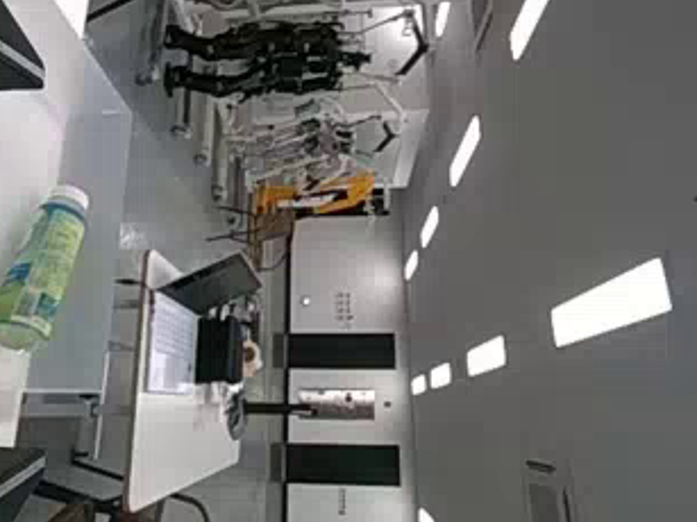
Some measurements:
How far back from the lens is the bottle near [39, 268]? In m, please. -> About 0.454 m.
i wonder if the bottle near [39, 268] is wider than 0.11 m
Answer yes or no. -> No.
